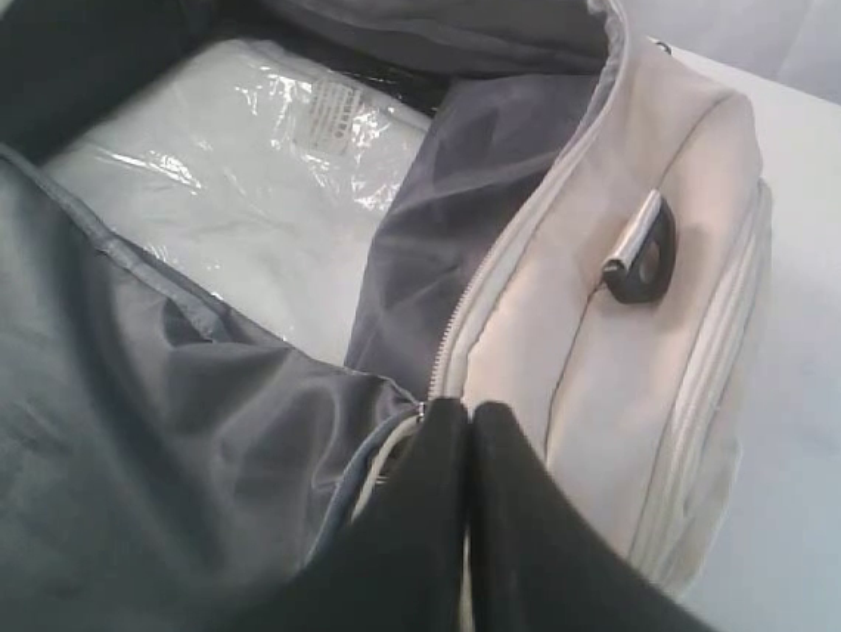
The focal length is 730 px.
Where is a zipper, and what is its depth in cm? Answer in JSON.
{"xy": [732, 301], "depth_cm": 26.2}
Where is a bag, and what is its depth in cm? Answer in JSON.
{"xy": [329, 186], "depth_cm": 46.0}
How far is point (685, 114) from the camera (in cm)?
30.5
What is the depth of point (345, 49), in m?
0.461
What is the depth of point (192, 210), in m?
0.445
